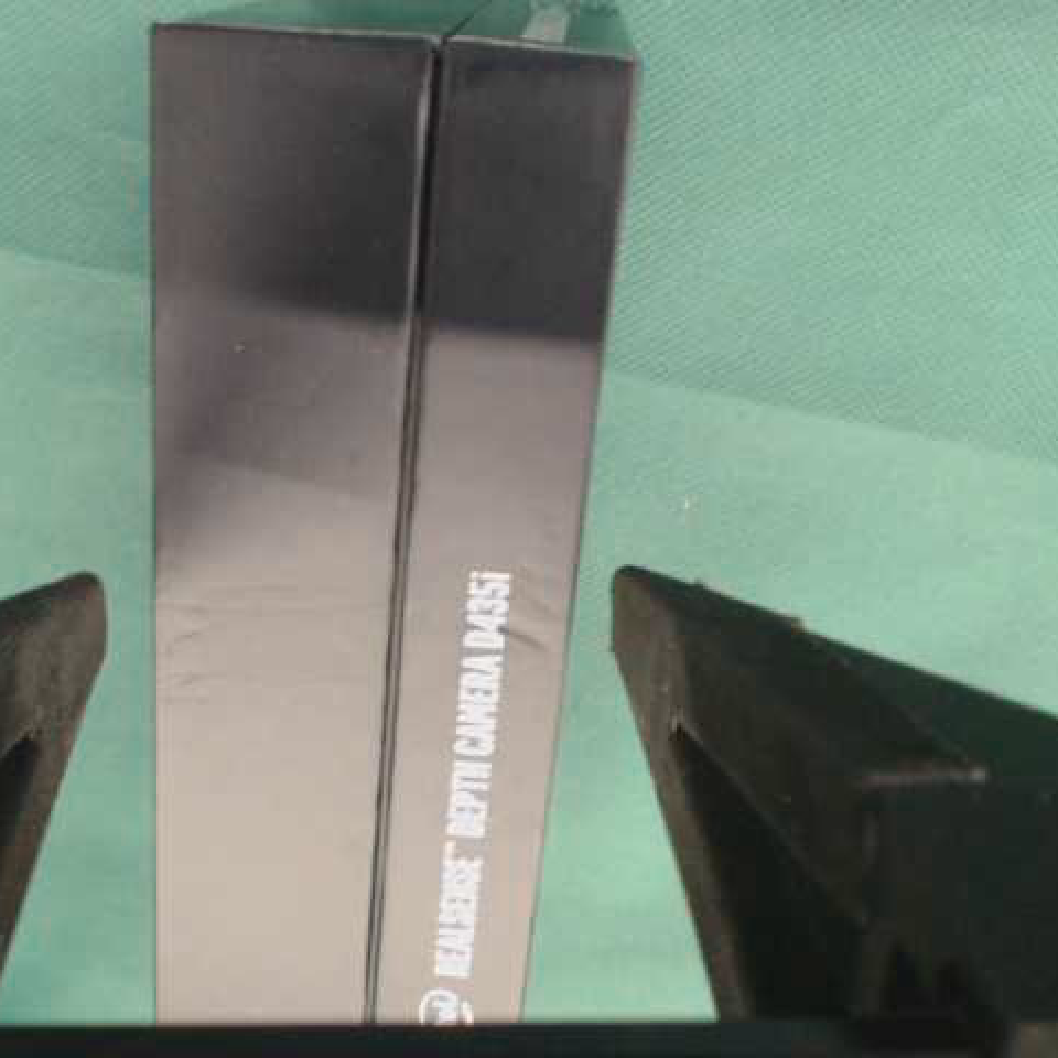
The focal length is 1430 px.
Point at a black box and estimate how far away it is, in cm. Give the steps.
Location: (380, 532)
Edge pixels: (157, 523), (583, 523)
Size in pixels = 583 - 157 = 426 px
Real size ~ 5.1 cm
Distance from the camera = focal length * real size / size in pixels = 1430 * 5.1 / 426 = 17.1 cm
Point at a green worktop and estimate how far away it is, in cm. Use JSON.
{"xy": [854, 265], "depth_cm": 23.8}
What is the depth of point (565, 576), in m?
0.170
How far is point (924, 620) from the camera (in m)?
0.260
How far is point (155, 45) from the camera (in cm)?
15.3
